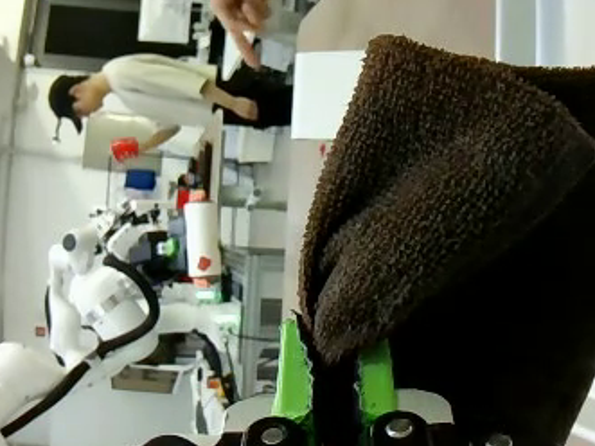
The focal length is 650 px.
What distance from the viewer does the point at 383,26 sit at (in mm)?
765

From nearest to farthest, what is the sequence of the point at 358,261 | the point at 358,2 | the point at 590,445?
the point at 358,261 < the point at 590,445 < the point at 358,2

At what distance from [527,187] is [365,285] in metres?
0.035

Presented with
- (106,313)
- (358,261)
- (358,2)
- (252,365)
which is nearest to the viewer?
(358,261)

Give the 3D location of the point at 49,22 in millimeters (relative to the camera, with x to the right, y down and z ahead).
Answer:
(-2513, -1974, 6088)

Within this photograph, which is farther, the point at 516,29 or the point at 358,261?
the point at 516,29

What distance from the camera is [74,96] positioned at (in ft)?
8.419

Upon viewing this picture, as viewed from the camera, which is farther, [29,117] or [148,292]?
[29,117]

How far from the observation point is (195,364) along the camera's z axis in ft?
10.170

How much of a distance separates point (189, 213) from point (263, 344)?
155.7cm

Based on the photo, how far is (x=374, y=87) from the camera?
130mm

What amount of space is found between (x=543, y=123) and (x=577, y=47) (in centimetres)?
32.6

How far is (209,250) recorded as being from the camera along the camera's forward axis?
2.979 feet

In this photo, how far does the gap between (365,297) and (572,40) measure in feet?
1.155

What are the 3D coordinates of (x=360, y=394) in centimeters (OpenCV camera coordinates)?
(1.1, 3.1, 11.7)

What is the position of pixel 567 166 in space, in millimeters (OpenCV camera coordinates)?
(51, -10, 118)

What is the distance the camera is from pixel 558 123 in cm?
11.6

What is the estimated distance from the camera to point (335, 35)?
0.975m

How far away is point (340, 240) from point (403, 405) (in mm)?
36

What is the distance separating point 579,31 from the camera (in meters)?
0.394

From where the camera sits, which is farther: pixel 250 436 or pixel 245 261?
pixel 245 261

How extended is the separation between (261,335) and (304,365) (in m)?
2.322

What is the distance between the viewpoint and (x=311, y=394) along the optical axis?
11.7 centimetres
